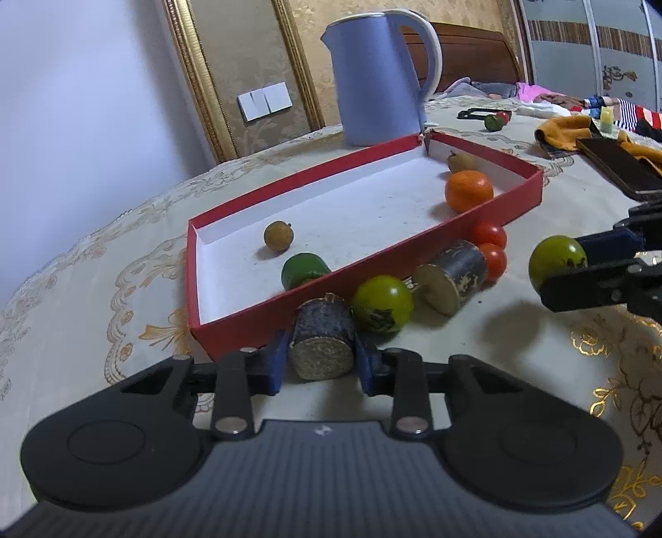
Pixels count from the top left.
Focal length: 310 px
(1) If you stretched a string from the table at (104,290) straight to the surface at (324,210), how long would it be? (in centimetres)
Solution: 28.4 cm
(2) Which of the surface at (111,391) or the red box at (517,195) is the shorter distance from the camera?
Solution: the surface at (111,391)
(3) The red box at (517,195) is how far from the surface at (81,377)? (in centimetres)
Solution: 39.7 cm
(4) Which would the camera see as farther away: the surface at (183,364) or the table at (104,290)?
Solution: the table at (104,290)
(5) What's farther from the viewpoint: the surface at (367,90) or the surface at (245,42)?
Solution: the surface at (245,42)
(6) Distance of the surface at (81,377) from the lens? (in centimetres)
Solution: 19.1 cm
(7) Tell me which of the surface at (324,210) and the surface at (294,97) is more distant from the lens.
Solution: the surface at (294,97)
